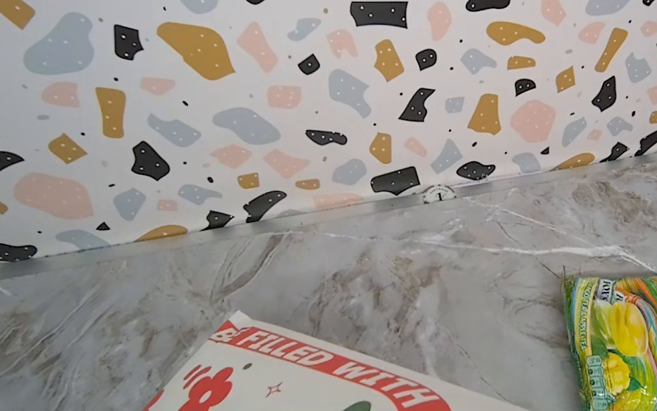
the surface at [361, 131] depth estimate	53.6 cm
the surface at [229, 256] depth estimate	54.6 cm
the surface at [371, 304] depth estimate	47.7 cm
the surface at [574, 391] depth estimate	38.5 cm
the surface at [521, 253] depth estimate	48.7 cm
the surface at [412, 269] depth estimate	49.7 cm
